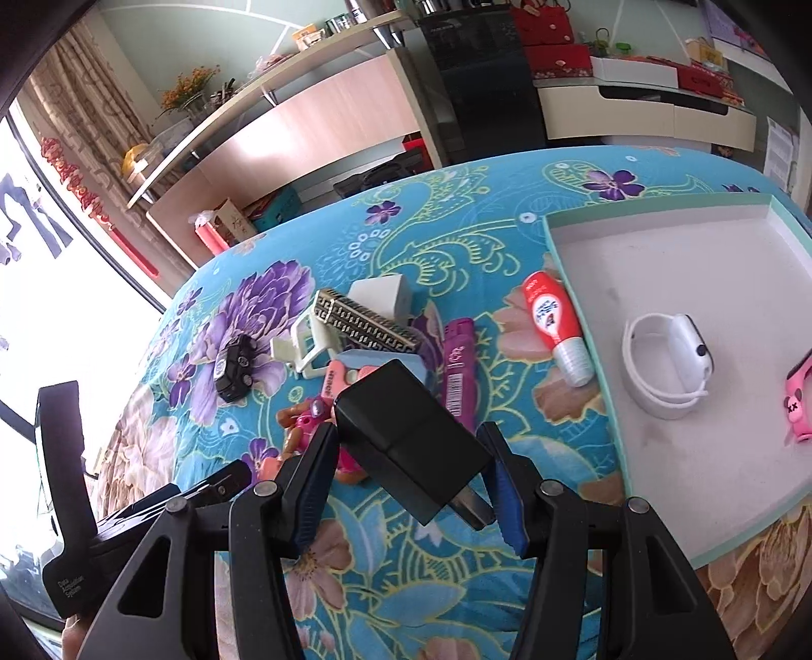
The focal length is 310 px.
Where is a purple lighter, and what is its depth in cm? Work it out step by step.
Pixel: (461, 342)
Endpoints: (443, 375), (475, 375)
Span in the image = 475 - 443 = 32 px
True span ≈ 1.8 cm
Depth = focal length * true span / span in the image = 310 * 1.8 / 32 = 17.4 cm
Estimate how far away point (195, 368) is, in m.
0.30
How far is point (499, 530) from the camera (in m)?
0.13
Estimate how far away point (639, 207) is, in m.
0.17
